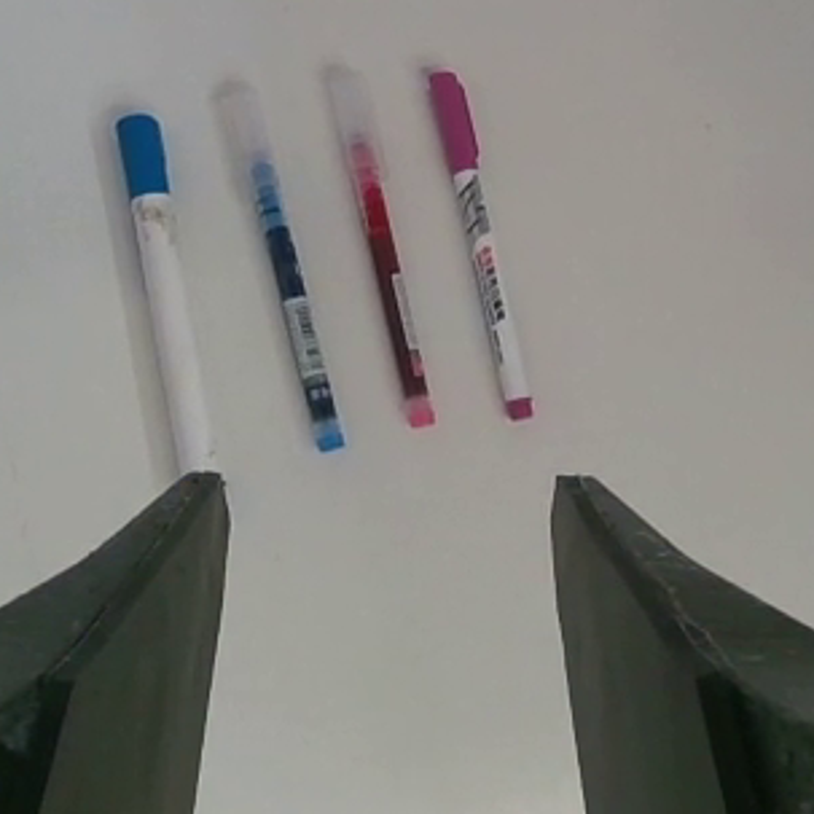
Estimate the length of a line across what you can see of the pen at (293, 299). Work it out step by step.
True size ≈ 14.7 cm
Opposite edges: (232, 84), (336, 448)
Apparent size = √((336 − 232)² + (448 − 84)²) = 379 px
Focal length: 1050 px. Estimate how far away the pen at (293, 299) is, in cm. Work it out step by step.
Depth = focal length × true size ÷ apparent size = 1050 × 14.7 ÷ 379 = 40.7 cm
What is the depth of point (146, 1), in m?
0.405
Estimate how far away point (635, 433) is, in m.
0.413
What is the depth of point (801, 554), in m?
0.419
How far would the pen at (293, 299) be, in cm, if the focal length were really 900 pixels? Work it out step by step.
Depth = focal length × true size ÷ apparent size = 900 × 14.7 ÷ 379 = 34.9 cm
